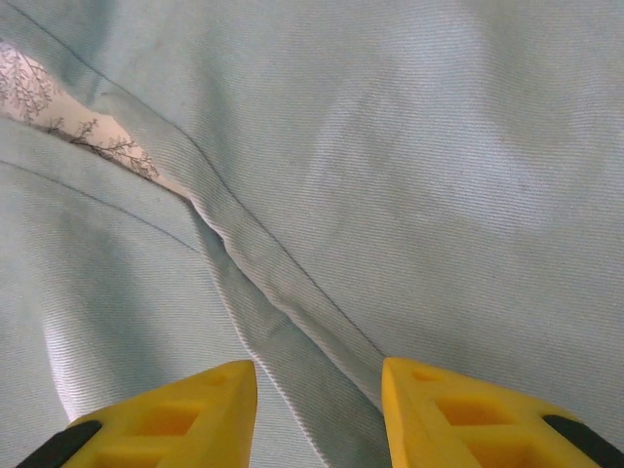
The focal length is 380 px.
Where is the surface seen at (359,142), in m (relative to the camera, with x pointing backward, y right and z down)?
(-0.175, 0.020, -0.042)

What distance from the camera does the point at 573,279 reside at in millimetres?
149

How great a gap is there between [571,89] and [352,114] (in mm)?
89

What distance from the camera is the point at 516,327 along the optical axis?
155mm

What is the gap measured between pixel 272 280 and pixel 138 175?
3.88 inches

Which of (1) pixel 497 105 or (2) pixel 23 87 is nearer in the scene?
(1) pixel 497 105

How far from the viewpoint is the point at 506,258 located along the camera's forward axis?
0.156m

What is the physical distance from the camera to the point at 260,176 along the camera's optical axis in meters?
0.190

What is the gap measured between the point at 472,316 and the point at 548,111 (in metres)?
0.089

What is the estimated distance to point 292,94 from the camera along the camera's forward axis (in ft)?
0.607

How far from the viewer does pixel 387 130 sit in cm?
17.2

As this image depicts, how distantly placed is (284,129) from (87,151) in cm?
12.5

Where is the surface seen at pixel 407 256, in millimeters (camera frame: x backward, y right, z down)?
(-168, 41, 10)

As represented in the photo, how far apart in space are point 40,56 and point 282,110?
0.170 metres

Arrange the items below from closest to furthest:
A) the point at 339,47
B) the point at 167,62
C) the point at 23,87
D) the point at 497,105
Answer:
the point at 497,105
the point at 339,47
the point at 167,62
the point at 23,87

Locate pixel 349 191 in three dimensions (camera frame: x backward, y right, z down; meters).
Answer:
(-0.176, 0.016, -0.019)

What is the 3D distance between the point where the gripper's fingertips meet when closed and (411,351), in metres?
0.086

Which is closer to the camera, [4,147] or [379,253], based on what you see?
[379,253]

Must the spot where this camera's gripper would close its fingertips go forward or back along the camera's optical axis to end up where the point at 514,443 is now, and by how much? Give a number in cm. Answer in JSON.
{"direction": "back", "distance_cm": 3.5}

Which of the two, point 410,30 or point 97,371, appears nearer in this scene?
point 410,30

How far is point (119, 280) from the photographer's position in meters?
0.209

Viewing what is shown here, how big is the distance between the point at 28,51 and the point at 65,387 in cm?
20.6

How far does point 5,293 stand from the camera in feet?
0.775

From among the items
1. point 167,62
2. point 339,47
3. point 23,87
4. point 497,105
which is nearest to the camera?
point 497,105

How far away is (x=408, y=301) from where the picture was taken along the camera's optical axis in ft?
0.550

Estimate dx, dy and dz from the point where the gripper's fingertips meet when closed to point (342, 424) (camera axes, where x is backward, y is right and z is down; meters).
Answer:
(-0.074, 0.011, 0.049)

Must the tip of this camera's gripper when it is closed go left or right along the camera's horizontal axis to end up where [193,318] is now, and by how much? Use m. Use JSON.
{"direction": "left", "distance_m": 0.065}
